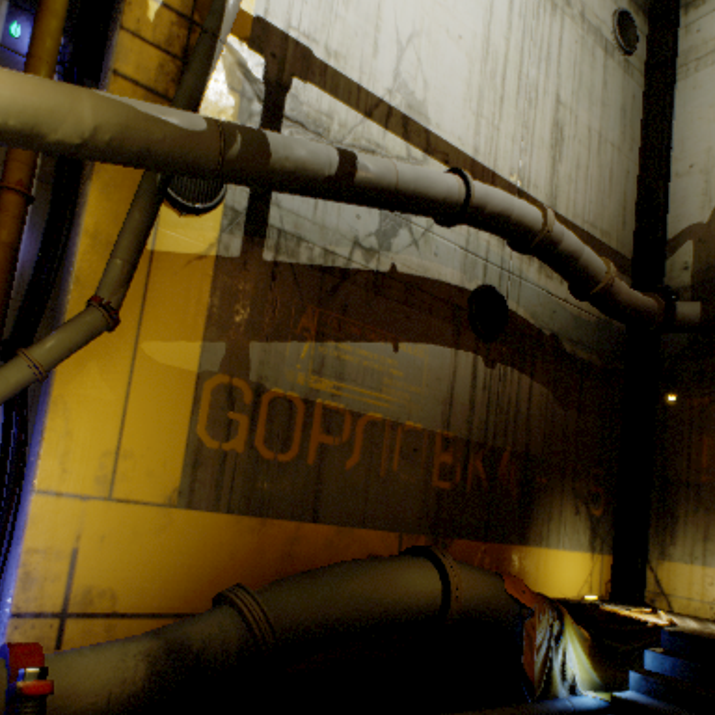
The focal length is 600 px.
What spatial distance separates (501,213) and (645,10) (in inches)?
330

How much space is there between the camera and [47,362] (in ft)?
15.9

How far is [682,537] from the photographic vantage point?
32.1 feet

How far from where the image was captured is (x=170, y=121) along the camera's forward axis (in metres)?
4.95

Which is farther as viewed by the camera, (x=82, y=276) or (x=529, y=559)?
(x=529, y=559)

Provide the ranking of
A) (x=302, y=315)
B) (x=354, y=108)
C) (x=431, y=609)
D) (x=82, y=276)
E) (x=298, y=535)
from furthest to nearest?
1. (x=354, y=108)
2. (x=302, y=315)
3. (x=298, y=535)
4. (x=431, y=609)
5. (x=82, y=276)

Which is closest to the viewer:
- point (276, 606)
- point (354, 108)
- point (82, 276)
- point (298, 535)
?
point (276, 606)

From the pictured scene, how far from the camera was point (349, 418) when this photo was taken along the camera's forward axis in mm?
7180

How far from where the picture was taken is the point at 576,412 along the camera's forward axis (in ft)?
33.2

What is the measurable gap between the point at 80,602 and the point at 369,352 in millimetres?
4266

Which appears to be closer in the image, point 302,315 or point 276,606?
point 276,606

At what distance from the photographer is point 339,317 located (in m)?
7.30

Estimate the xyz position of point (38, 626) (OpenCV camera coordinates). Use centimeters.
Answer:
(-278, 235, 478)

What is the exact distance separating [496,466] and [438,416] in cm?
137

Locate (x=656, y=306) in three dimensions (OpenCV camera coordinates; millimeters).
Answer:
(4554, -700, 9584)

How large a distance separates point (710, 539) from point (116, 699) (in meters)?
9.18

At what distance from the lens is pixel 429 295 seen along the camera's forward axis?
8297 millimetres

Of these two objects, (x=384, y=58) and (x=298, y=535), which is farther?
(x=384, y=58)

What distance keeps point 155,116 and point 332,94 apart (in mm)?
3329

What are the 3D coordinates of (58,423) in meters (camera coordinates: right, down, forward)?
(-2.68, 0.61, 5.16)

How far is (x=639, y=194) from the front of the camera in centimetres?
1202

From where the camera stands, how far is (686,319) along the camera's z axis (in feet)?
32.1

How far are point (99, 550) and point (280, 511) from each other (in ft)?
6.40
